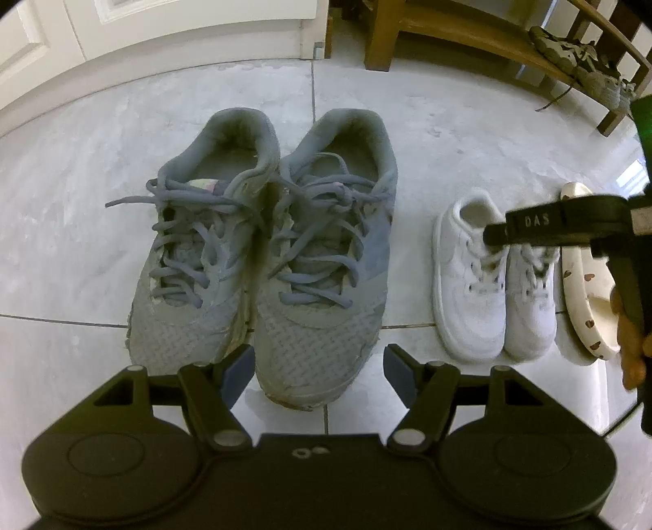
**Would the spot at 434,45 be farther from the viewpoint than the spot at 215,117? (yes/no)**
yes

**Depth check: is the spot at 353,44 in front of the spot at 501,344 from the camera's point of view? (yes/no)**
no

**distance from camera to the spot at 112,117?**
Approximately 34 cm.

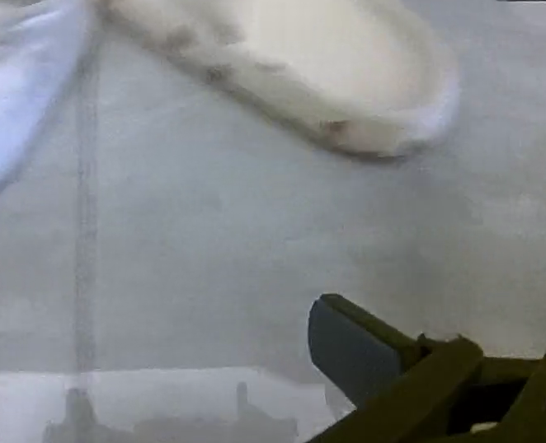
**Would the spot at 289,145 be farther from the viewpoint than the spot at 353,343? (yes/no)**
yes

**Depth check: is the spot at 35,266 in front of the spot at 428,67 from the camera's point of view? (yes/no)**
yes

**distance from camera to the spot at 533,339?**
Approximately 28 cm.

